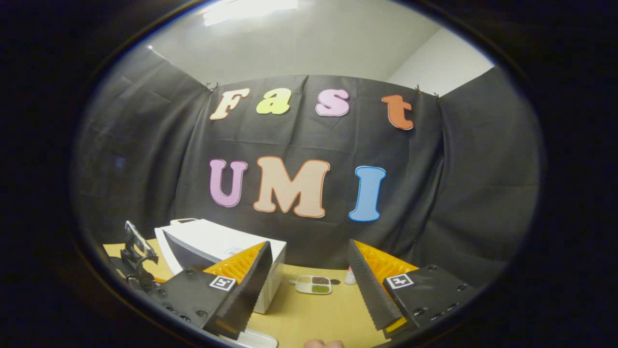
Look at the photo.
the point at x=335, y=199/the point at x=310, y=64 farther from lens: point at x=310, y=64
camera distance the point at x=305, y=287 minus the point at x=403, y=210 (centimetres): -17.9
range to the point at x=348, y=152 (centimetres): 74.3
